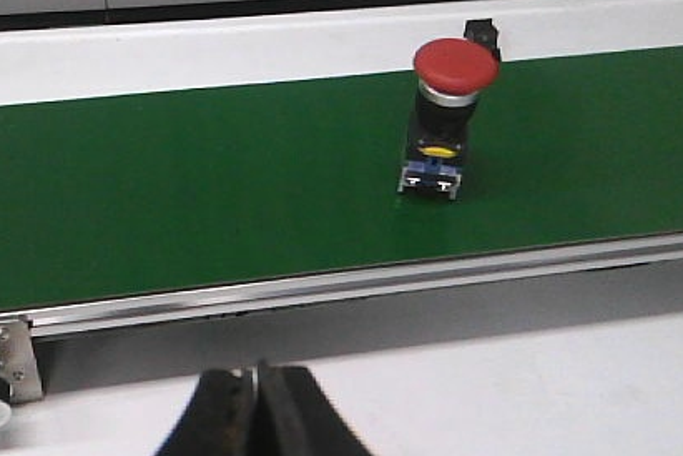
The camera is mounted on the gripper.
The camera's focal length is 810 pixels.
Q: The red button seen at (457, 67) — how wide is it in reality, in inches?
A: 1.4 in
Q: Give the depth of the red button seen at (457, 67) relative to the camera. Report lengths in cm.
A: 36.5 cm
